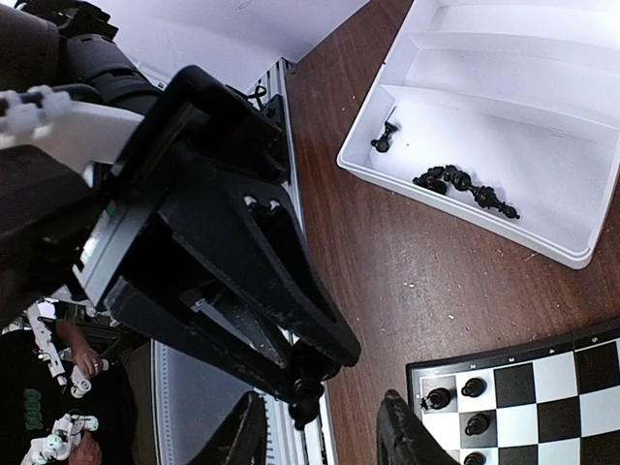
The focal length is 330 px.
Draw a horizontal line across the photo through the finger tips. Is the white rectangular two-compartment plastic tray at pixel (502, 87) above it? Yes.
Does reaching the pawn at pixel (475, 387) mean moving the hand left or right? Right for the pawn at pixel (475, 387).
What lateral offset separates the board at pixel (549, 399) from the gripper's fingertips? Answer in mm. Something like 163 millimetres to the right.
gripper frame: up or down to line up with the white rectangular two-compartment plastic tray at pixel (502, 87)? The gripper should go up.
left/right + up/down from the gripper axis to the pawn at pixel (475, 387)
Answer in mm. Go 118 millimetres to the right and 104 millimetres down.
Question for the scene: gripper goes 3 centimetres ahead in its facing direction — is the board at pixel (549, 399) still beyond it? yes
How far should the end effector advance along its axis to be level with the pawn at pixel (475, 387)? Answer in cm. That'd be 8 centimetres.
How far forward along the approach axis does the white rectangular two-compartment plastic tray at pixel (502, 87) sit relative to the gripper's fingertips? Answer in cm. 24 centimetres or so.
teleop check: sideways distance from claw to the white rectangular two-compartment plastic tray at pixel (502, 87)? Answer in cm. About 18 centimetres to the right, I think.
